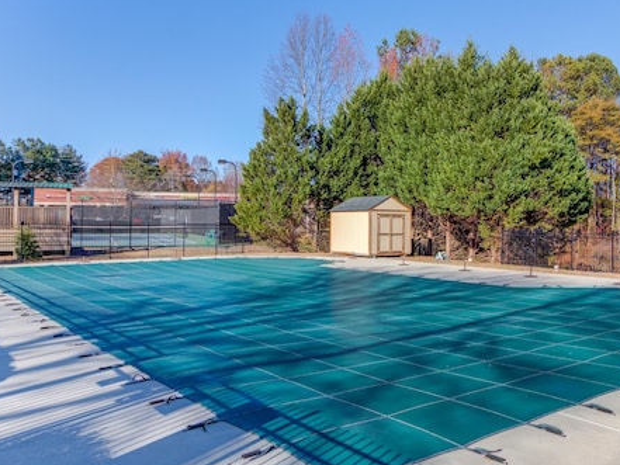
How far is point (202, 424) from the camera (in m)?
4.184
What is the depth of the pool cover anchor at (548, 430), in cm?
416.4
